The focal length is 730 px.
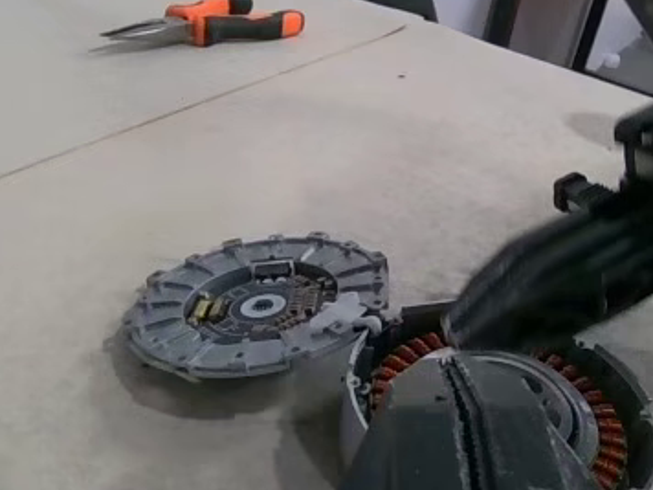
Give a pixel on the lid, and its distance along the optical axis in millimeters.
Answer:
[254,301], 252 millimeters

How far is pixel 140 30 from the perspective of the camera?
0.487 metres

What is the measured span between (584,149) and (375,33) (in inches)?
8.44

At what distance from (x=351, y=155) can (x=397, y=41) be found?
22.0 cm

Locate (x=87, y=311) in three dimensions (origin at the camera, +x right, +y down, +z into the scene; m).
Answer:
(-0.085, 0.024, 0.260)

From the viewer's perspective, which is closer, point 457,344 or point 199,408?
point 457,344

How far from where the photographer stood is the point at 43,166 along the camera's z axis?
0.344 m

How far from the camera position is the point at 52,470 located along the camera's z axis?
0.200 metres

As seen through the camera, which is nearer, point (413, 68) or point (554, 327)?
point (554, 327)

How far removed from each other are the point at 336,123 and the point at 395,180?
0.070 m

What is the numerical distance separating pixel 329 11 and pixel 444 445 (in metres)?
0.589

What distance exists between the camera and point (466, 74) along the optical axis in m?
0.539

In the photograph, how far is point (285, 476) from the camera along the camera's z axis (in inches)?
8.18

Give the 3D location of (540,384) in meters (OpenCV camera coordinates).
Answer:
(0.064, 0.042, 0.209)

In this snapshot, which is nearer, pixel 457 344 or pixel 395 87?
pixel 457 344

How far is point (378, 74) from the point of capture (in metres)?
0.511

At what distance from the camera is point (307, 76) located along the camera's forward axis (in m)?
0.488

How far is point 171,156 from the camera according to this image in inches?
14.48
